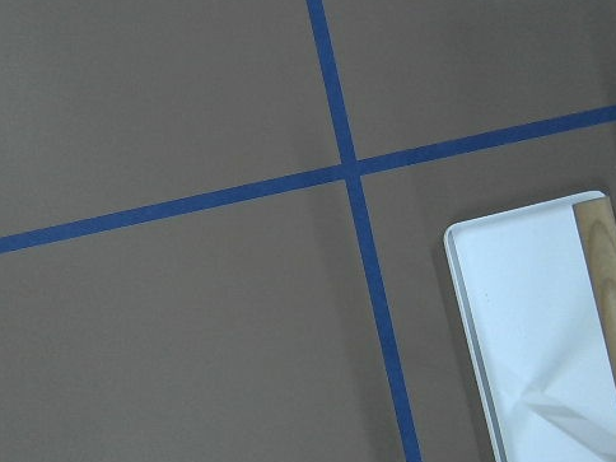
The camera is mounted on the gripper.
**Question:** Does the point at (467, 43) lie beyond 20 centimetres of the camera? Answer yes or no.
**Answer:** yes

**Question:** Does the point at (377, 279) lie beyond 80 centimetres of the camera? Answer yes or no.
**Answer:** no

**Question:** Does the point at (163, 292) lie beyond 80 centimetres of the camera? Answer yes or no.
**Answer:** no

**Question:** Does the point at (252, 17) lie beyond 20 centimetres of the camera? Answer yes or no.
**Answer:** yes

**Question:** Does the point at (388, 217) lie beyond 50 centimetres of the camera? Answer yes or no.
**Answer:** no

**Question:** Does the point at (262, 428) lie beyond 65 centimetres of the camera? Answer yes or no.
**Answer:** no

